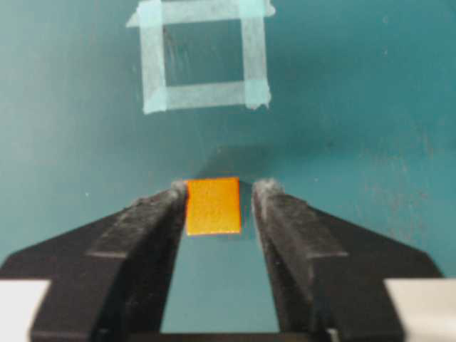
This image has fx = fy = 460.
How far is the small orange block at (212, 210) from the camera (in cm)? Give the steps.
Physical span ≈ 2.5 cm
Endpoints: (212, 179), (213, 233)
Span in pixels = √((213 − 212)² + (233 − 179)²) = 54 px
Depth = focal length × physical span / span in pixels = 460 × 2.5 / 54 = 21.3 cm
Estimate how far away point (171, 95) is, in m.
0.24
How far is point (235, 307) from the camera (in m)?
0.23
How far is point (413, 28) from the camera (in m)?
0.24
